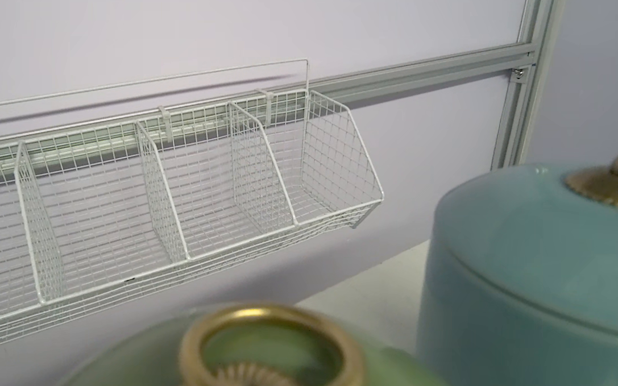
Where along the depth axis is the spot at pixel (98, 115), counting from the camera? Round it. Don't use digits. thirty-seven centimetres
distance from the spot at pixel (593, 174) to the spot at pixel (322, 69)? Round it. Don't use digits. forty-three centimetres
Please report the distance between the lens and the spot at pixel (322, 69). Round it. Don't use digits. fifty-one centimetres
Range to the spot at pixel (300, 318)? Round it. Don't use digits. six centimetres
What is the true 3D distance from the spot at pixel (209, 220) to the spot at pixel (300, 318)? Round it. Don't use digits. forty-five centimetres
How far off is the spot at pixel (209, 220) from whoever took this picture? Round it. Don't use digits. forty-nine centimetres
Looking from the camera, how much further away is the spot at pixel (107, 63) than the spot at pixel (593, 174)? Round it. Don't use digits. twenty-five centimetres
